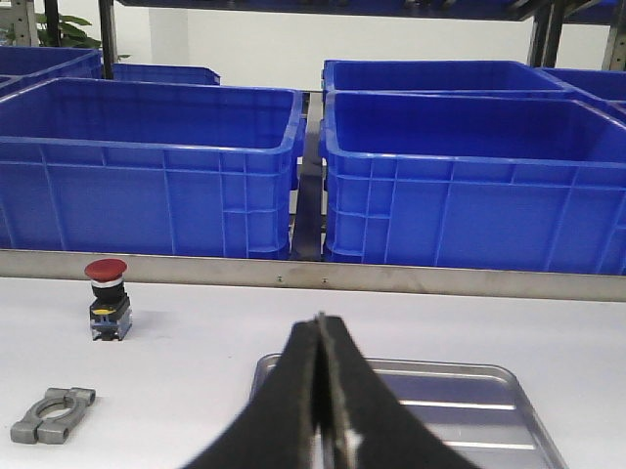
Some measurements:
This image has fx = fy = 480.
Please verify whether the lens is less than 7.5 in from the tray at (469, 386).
No
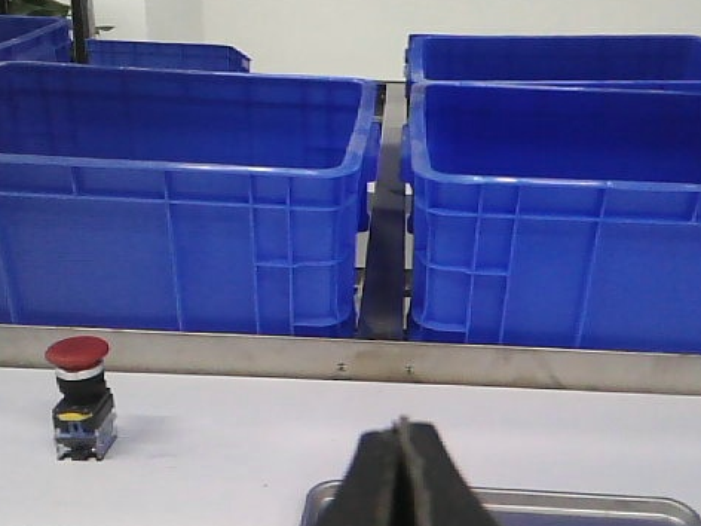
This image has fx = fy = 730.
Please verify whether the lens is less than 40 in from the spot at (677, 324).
Yes
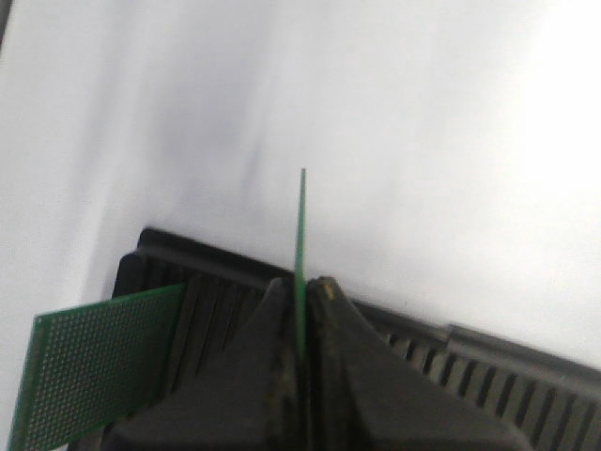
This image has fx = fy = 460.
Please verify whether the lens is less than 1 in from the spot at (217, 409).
No
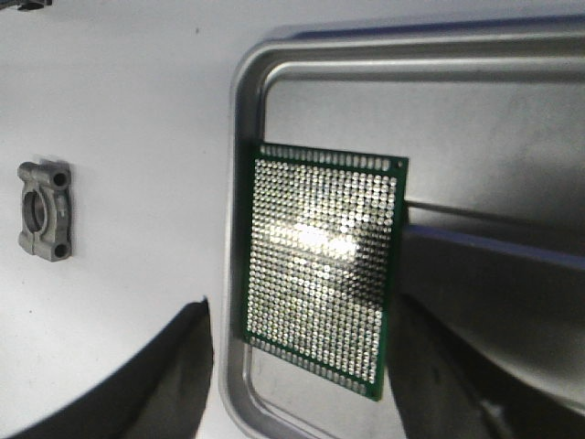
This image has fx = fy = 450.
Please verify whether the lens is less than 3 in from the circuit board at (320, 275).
No
